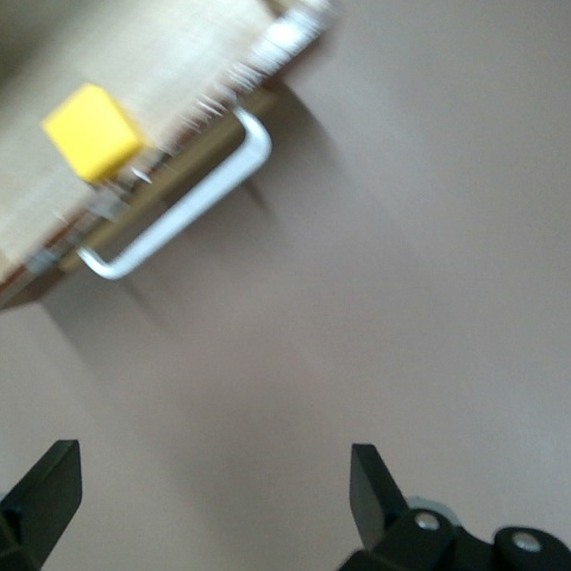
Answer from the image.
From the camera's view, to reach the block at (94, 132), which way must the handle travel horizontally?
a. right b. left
b.
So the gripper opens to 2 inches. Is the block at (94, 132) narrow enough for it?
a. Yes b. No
b.
